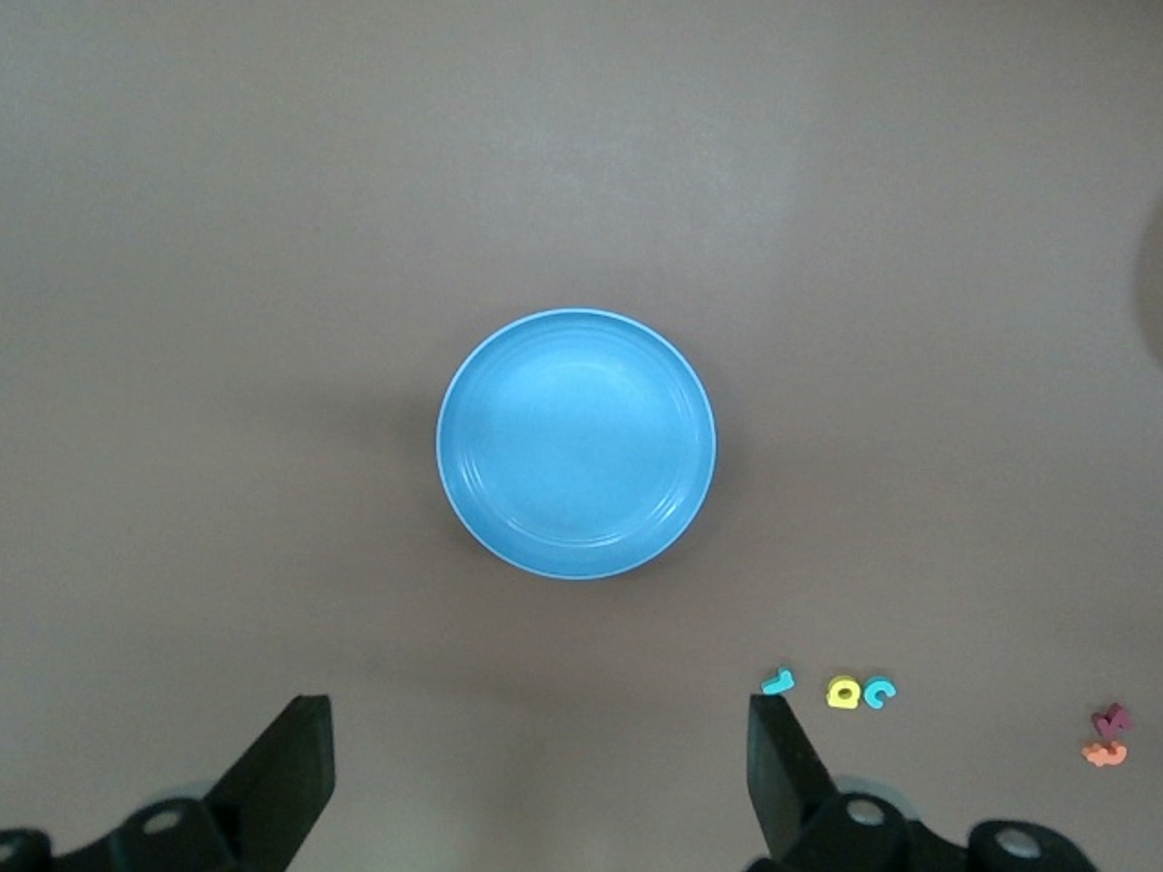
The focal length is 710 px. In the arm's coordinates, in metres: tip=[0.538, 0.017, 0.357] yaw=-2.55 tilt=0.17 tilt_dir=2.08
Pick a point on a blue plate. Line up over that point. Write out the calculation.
Blue plate: pixel (575, 431)
Going straight down, the gripper lands at: (578, 405)
Offset right in the picture ≈ -0.003 m
Offset up in the picture ≈ -0.019 m
Picture right, in the arm's axes = (cos(yaw), sin(yaw)) = (cos(-2.55), sin(-2.55)) = (-0.830, -0.558)
Picture up, in the arm's axes = (-sin(yaw), cos(yaw)) = (0.558, -0.830)
Move = offset right · picture right + offset up · picture up = -0.003 · (-0.830, -0.558) + (-0.019) · (0.558, -0.830) = (-0.008, 0.017) m
Goal = tip + move = (0.538, 0.017) + (-0.008, 0.017) = (0.530, 0.034) m
Length of the move = √((-0.008)² + 0.017²) = 0.019 m
Already lined up (within 0.02 m)? 0.019 < 0.02, so yes
